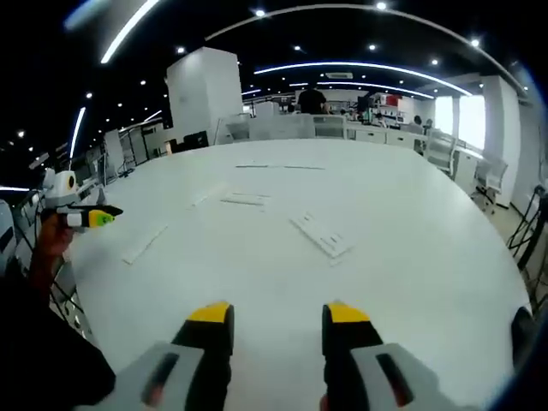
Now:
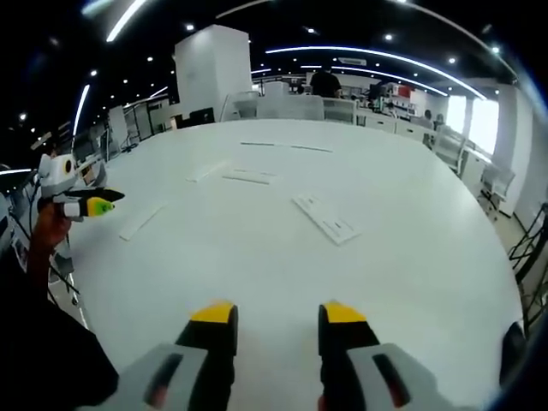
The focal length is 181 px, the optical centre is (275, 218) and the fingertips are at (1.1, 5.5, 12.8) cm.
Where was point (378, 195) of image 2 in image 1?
[371, 207]
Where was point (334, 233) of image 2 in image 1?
[330, 247]
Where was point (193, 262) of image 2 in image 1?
[195, 281]
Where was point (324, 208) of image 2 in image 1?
[320, 225]
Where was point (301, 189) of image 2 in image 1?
[297, 208]
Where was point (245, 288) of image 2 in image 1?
[244, 303]
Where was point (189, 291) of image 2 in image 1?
[191, 307]
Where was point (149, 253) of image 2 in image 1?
[152, 276]
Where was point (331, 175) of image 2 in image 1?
[325, 192]
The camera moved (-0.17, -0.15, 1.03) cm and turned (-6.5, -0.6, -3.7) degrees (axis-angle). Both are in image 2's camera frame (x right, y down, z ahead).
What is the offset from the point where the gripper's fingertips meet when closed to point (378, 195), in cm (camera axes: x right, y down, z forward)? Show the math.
Match in image 1: (371, 207)
Lens distortion: too large to triangulate
Depth ≈ 26.8 cm
Right of the camera ≈ 17.4 cm
Down from the camera ≈ -3.8 cm
Offset = (right, down, depth) − fingertips = (17.4, -3.8, 26.8) − (1.1, 5.5, 12.8) = (16.3, -9.3, 14.0) cm
Would closing now pinch that exact spot? no
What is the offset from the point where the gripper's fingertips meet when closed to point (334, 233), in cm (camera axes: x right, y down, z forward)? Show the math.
Match in image 1: (330, 247)
Lens distortion: small
With the camera's turn undone = (330, 247) rotated by (6.5, 0.6, 3.7) degrees = (330, 230)
Parallax in x = 330 − 334 = -4 px, too small to triangulate
Depth ≈ 20.5 cm
Right of the camera ≈ 6.9 cm
Down from the camera ≈ 1.8 cm
Offset = (right, down, depth) − fingertips = (6.9, 1.8, 20.5) − (1.1, 5.5, 12.8) = (5.8, -3.7, 7.7) cm
Would closing now pinch that exact spot? no
